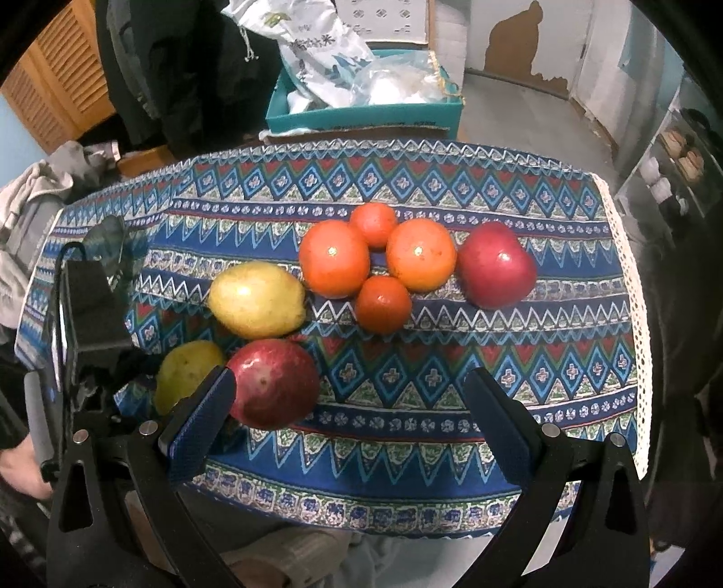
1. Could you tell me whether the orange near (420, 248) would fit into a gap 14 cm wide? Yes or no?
yes
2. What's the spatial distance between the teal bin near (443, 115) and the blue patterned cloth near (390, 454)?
49.8 cm
